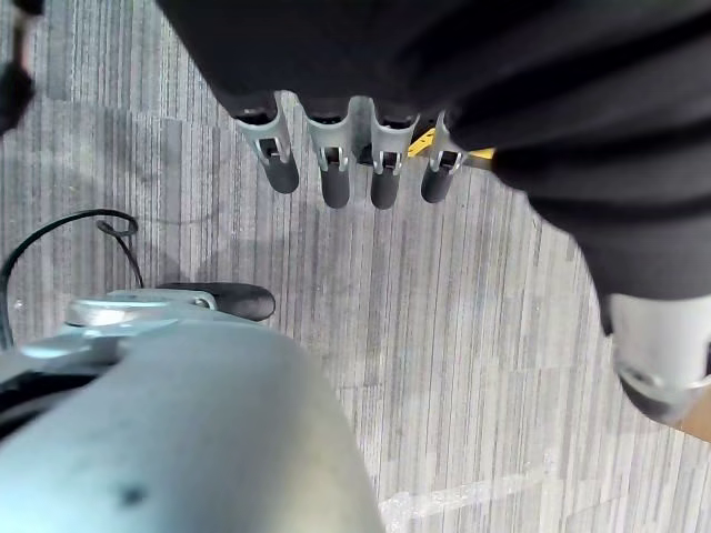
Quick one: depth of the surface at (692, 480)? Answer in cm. ~128.0 cm
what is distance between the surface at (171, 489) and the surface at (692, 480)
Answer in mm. ~1902 mm
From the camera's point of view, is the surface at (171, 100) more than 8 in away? yes
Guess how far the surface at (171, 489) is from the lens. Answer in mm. ~75 mm
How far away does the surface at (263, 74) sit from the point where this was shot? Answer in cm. ~7.5 cm
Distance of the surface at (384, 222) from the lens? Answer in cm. ~62.3 cm
